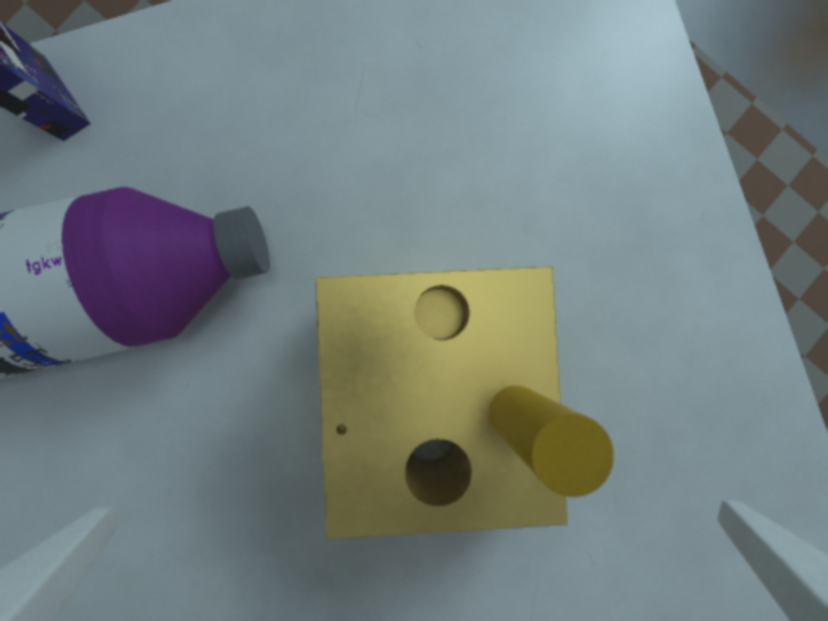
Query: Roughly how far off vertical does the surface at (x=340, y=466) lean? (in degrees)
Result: roughly 90°
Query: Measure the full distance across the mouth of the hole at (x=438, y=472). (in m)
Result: roughly 0.025 m
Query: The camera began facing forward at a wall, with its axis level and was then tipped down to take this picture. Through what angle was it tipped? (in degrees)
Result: roughly 88°
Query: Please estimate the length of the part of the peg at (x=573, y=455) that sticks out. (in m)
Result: roughly 0.062 m
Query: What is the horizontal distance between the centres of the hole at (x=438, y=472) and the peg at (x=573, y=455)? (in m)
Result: roughly 0.037 m
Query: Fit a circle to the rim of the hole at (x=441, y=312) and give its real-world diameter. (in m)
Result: roughly 0.021 m
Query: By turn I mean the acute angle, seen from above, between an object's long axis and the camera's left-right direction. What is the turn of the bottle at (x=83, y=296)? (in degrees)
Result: roughly 13°
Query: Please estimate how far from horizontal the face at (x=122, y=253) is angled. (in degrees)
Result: roughly 34°
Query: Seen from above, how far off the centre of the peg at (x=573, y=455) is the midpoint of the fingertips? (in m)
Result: roughly 0.040 m
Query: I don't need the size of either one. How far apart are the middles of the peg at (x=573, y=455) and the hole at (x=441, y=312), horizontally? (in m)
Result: roughly 0.047 m
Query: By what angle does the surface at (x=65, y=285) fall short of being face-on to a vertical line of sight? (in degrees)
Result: roughly 15°
